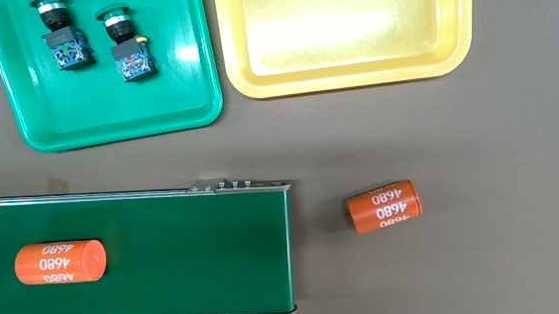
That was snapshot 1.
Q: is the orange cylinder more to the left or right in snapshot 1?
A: Left
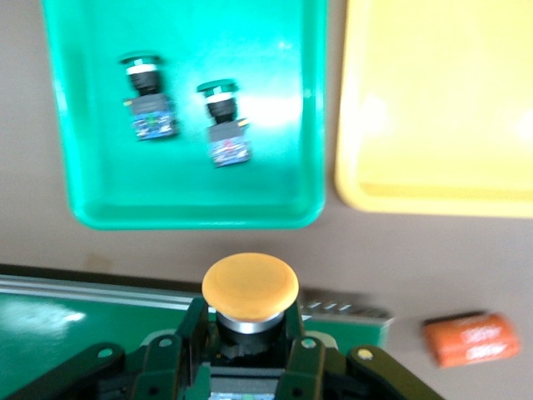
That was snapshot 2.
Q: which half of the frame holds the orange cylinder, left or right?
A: Right
